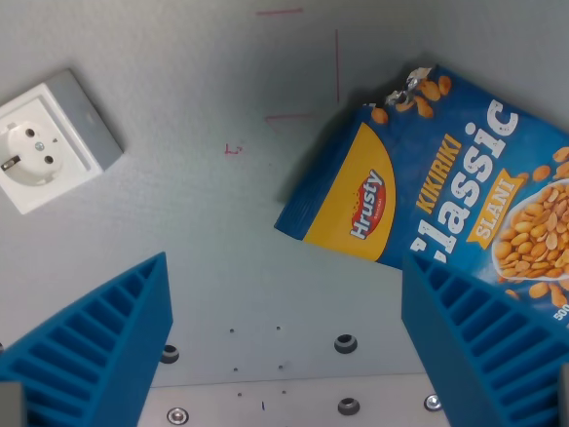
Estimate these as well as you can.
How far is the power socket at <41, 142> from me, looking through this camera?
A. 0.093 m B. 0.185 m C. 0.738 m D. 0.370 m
D. 0.370 m
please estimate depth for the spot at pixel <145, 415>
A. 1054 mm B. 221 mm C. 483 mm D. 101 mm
C. 483 mm
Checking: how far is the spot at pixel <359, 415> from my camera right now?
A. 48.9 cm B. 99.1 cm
A. 48.9 cm
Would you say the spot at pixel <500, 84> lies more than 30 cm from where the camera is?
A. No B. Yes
B. Yes
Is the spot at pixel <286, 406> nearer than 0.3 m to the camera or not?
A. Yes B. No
B. No
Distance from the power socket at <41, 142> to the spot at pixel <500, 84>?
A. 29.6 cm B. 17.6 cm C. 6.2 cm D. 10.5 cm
A. 29.6 cm
